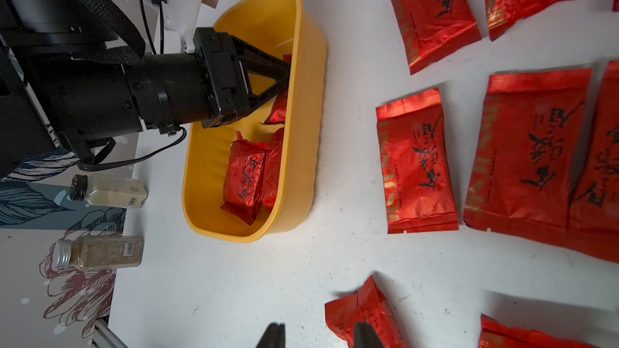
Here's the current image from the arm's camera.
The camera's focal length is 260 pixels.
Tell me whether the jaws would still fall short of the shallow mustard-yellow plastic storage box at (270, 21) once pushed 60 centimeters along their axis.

nope

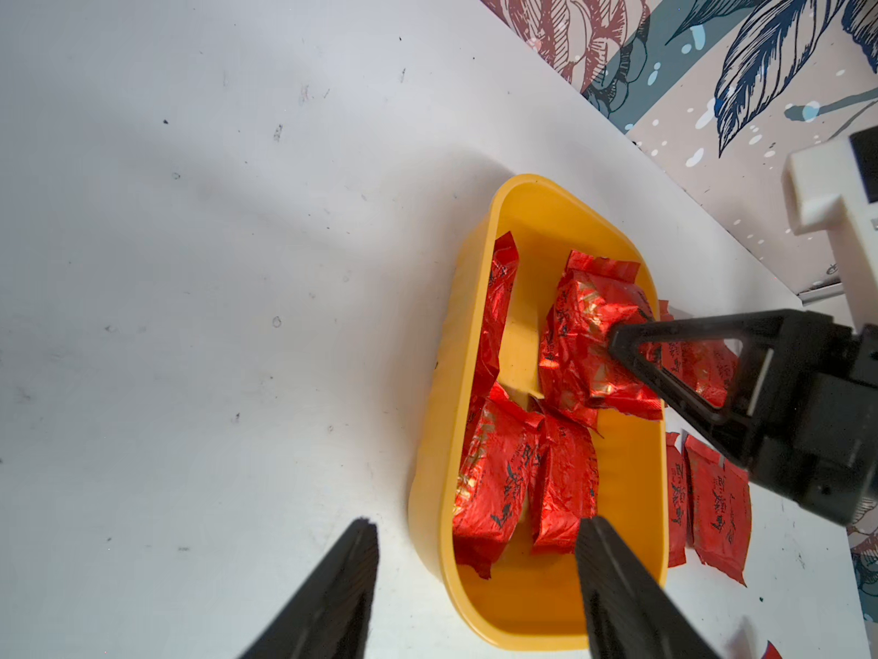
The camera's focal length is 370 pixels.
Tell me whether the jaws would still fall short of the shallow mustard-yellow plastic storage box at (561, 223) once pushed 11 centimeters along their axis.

yep

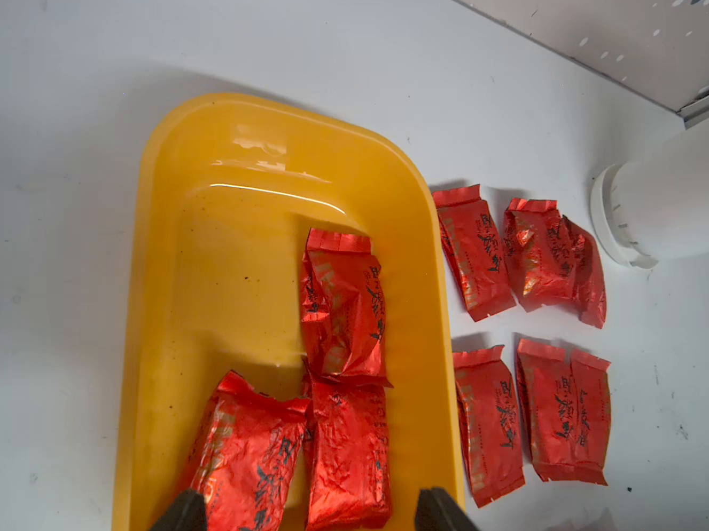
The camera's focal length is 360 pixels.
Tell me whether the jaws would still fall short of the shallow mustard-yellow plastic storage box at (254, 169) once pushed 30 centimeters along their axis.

nope

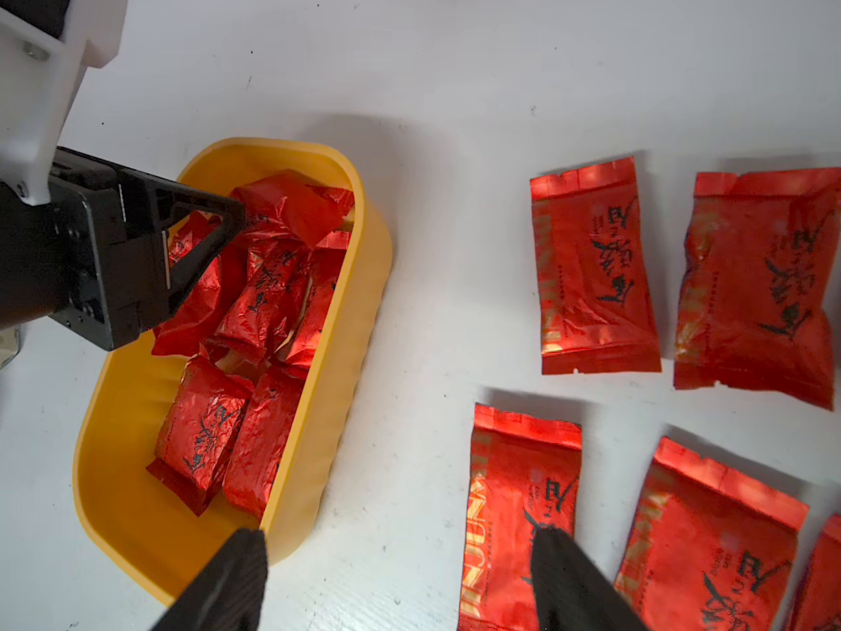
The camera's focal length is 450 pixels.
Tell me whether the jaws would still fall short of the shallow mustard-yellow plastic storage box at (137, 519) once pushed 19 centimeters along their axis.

nope

